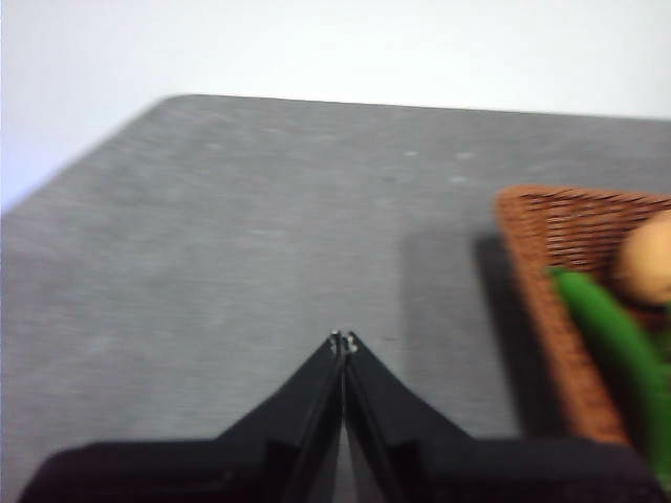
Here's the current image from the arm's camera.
Query: The potato located at (x=646, y=257): move left or right to align with the gripper?
Result: left
Query: is the robot's hand on the left or right of the long green vegetable located at (x=613, y=334) in this shot?
Result: left
Query: Relative to where the potato located at (x=646, y=257) is in the frame, is the long green vegetable located at (x=613, y=334) up or down?
Result: down
